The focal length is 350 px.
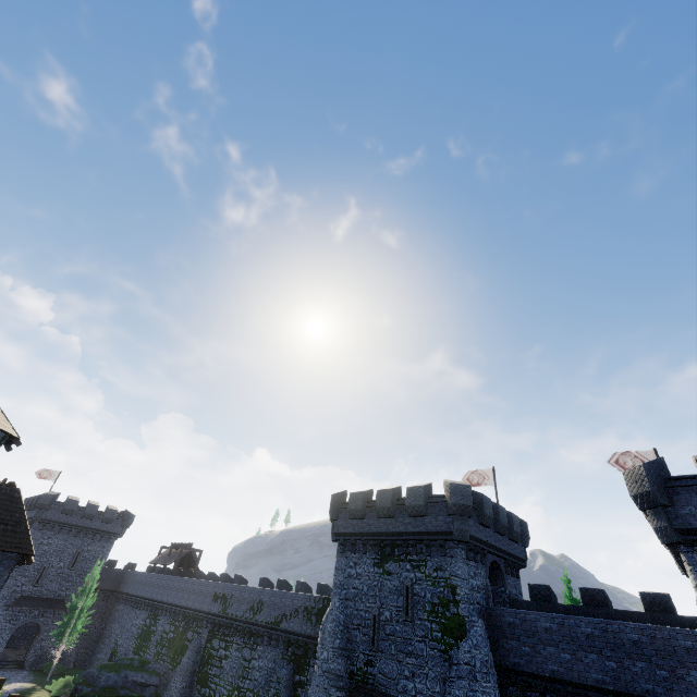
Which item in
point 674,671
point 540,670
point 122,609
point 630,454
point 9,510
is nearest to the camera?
point 674,671

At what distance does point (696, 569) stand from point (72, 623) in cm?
5445

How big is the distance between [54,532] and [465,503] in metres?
52.5

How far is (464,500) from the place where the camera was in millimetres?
21312

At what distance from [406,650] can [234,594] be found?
21.6 meters

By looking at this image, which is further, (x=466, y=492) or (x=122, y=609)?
(x=122, y=609)

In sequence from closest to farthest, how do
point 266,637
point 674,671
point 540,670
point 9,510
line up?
point 674,671
point 540,670
point 9,510
point 266,637

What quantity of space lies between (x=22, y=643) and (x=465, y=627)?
5975 centimetres

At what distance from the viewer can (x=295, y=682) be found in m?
26.0

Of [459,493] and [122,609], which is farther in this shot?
[122,609]

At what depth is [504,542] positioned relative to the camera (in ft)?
80.2

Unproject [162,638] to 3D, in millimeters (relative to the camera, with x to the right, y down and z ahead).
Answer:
(-20397, 31881, 38281)

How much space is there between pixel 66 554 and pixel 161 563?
39.7ft

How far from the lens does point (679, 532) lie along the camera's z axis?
1483 centimetres

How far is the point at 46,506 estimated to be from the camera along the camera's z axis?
44.2 metres

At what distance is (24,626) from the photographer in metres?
45.6

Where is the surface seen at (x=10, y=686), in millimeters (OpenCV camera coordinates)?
(-31535, 31535, 32500)

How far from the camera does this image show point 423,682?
18312 mm

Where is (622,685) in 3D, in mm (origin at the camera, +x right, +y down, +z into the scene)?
(12379, 15233, 15750)

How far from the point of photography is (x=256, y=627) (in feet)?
99.6

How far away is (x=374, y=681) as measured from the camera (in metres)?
19.8

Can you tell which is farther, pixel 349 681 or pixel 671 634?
pixel 349 681

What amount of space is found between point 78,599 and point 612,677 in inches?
1958
